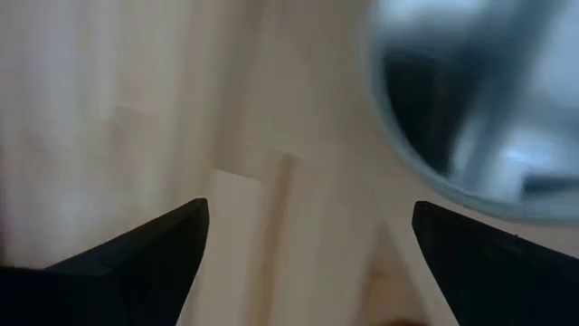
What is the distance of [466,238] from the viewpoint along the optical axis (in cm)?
8.1

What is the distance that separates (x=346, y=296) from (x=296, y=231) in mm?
65

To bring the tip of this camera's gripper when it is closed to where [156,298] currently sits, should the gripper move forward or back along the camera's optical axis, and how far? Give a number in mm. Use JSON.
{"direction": "back", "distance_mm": 38}

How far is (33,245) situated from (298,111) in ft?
0.984

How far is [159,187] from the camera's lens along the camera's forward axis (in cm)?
23.9

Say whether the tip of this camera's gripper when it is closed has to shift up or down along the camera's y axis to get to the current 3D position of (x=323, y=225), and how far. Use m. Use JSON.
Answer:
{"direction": "down", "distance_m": 0.025}

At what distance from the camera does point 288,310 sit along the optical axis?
241 mm

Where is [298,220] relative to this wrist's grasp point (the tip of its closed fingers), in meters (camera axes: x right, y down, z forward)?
(-0.005, 0.022, 0.109)

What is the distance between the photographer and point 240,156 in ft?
0.708

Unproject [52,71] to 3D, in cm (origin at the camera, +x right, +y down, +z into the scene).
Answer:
(-19.3, -7.5, 23.4)

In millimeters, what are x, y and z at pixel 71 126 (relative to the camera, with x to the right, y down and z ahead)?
(-184, -33, 243)

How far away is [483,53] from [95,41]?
0.263 meters

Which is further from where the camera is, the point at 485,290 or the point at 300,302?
the point at 300,302

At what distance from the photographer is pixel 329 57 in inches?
7.30

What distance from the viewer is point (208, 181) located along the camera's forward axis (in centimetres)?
22.7

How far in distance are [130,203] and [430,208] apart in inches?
9.41

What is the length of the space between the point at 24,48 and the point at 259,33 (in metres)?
0.199

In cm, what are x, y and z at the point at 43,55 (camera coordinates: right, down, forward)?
(-19.8, -8.8, 23.2)

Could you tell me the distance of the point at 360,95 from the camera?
0.187m

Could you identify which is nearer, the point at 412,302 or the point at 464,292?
the point at 464,292

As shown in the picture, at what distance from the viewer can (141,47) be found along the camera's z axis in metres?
0.212

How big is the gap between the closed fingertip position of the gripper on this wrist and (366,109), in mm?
103

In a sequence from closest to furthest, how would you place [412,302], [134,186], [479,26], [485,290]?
[485,290] < [479,26] < [412,302] < [134,186]

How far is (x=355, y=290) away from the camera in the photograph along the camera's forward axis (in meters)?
0.223

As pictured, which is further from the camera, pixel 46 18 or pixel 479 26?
pixel 46 18

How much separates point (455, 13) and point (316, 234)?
0.539 ft

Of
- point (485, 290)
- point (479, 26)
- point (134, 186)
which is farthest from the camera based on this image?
point (134, 186)
